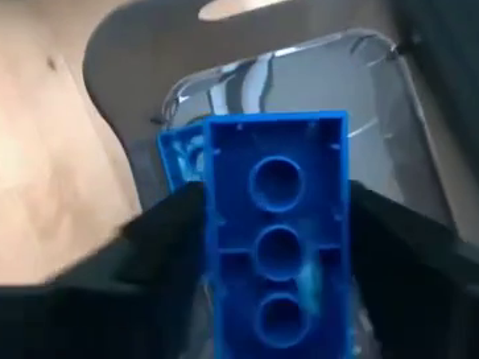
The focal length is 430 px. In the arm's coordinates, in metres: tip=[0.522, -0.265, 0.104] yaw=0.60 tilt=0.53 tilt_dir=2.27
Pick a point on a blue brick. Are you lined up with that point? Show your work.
Blue brick: pixel (275, 230)
Spot straight below the gripper: (280, 196)
Error right in the image: about -0.002 m
Error up in the image: about -0.008 m
Image right, in the arm's axes = (cos(yaw), sin(yaw)) = (cos(0.60), sin(0.60)) = (0.825, 0.565)
Image up, in the arm's axes = (-sin(yaw), cos(yaw)) = (-0.565, 0.825)
Move = error right * image right + error up * image up = -0.002 * (0.825, 0.565) + (-0.008) * (-0.565, 0.825) = (0.003, -0.008) m
Target = tip + move = (0.522, -0.265) + (0.003, -0.008) = (0.525, -0.273) m
Distance to move = sqrt(0.003^2 + (-0.008)^2) = 0.009 m
Lined up (within 0.02 m)? 0.009 < 0.02, so yes
